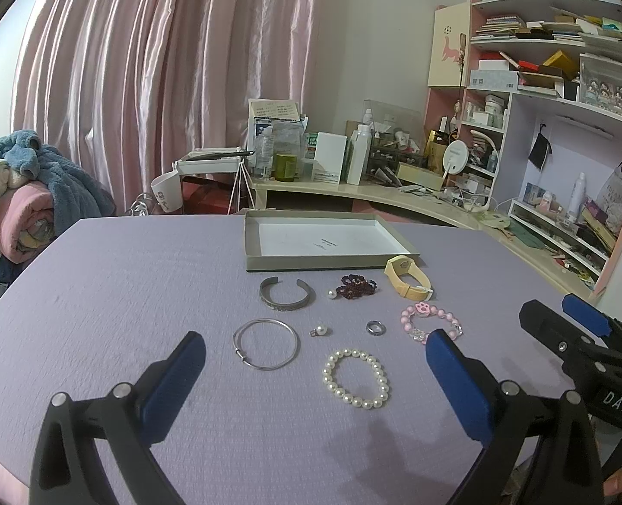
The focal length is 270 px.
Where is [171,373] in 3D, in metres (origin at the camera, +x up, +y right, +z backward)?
(-0.041, -0.048, -0.075)

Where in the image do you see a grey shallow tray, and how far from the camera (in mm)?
(318, 264), 406 mm

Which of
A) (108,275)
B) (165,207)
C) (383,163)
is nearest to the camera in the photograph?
(108,275)

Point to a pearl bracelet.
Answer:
(356, 383)

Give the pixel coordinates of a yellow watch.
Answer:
(407,277)

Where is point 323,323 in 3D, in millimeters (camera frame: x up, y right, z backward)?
(-85, 15, -311)

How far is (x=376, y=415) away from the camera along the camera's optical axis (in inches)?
8.02

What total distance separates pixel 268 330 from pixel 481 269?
461 millimetres

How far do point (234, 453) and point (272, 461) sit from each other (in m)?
0.031

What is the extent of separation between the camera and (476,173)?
1050 mm

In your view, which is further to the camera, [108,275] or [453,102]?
[453,102]

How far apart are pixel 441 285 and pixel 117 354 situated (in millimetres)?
478

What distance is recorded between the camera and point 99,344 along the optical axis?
219mm

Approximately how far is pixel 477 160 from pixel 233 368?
4.038 ft

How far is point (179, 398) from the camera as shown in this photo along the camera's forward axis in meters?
0.076

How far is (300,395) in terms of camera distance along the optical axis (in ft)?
0.720

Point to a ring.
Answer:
(376, 327)

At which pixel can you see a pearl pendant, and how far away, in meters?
[319, 331], 0.289 meters

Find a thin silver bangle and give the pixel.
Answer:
(265, 343)

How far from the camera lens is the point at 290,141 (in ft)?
2.969

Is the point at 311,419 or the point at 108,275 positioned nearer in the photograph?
the point at 311,419

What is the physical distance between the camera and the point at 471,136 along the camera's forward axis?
1.044 m

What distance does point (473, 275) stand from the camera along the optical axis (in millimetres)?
456
